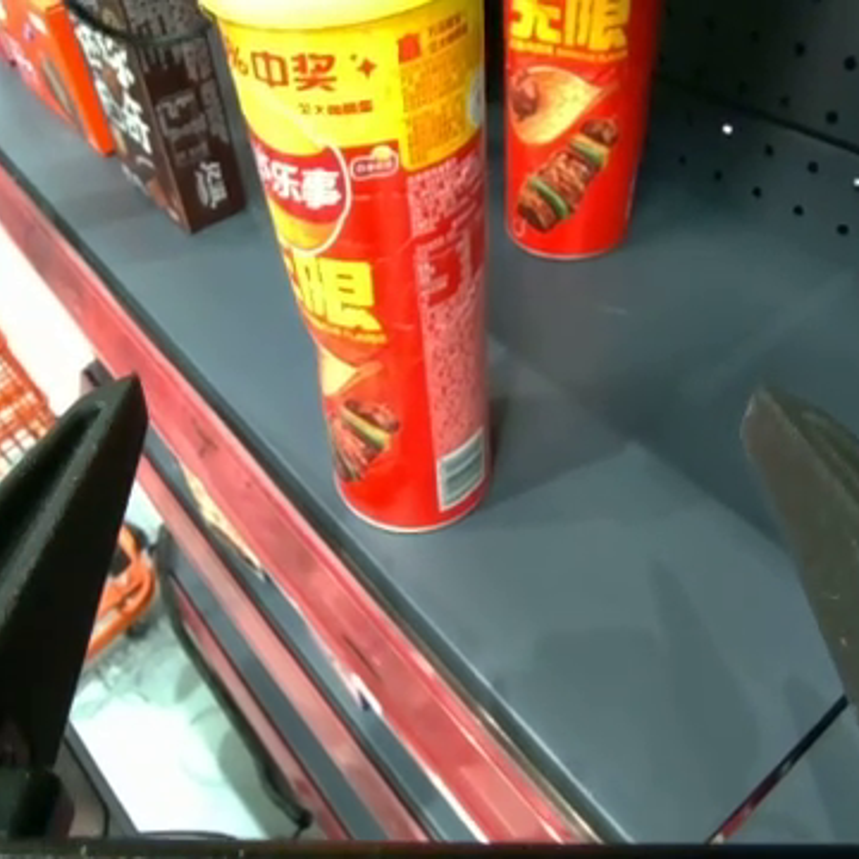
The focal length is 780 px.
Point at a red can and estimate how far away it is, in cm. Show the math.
Position in the image: (581, 44)
Endpoints: (507, 130), (645, 130)
Size in pixels = 645 − 507 = 138 px
True size ≈ 6.7 cm
Depth = focal length × true size / size in pixels = 780 × 6.7 / 138 = 37.9 cm
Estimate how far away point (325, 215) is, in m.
0.222
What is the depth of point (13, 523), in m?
0.090
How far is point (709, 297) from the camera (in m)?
0.392
